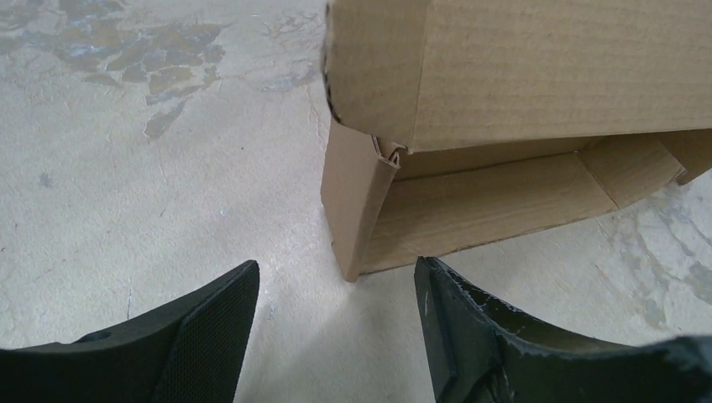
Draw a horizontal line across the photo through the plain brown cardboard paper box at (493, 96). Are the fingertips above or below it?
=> below
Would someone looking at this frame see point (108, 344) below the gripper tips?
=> yes
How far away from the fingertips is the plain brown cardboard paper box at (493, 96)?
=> 86 millimeters
